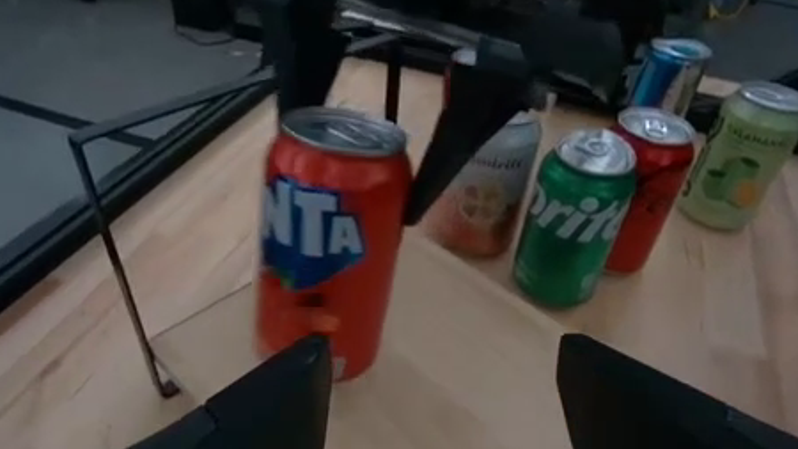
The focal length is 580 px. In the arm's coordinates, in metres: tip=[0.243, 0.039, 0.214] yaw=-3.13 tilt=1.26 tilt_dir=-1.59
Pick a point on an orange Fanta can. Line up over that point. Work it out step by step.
Orange Fanta can: at (332, 242)
Where the gripper would land: below the image
Gap right in the image ≈ -0.033 m
Gap up in the image ≈ 0.121 m
Image right, in the arm's axes = (cos(yaw), sin(yaw)) = (cos(-3.13), sin(-3.13)) = (-1.000, -0.012)
Image up, in the arm's axes = (-sin(yaw), cos(yaw)) = (0.012, -1.000)
Move = gap right × image right + gap up × image up = -0.033 × (-1.000, -0.012) + 0.121 × (0.012, -1.000) = (0.034, -0.121) m
New position = tip + move = (0.243, 0.039) + (0.034, -0.121) = (0.277, -0.082) m
Distance to move = √(0.034² + (-0.121)²) = 0.126 m
Lined up to begin with (within 0.02 m)? 0.126 ≥ 0.02, so no
